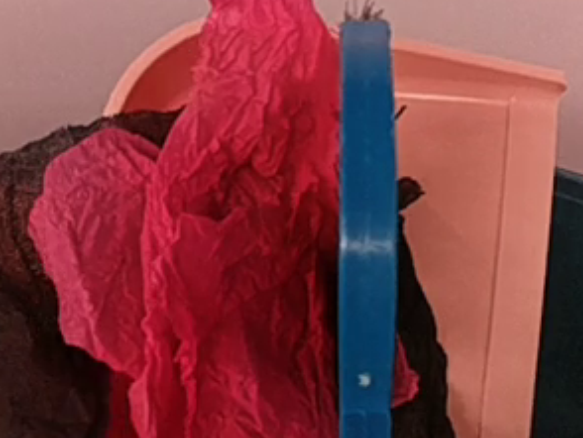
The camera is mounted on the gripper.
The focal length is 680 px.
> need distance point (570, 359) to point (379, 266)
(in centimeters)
Approximately 27.0 centimeters
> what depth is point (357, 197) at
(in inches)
Approximately 3.5 inches
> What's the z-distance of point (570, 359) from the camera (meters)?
Approximately 0.316 meters
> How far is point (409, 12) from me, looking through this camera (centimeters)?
Approximately 51.8 centimeters
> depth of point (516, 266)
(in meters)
Approximately 0.179 meters
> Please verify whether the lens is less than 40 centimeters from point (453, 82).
Yes
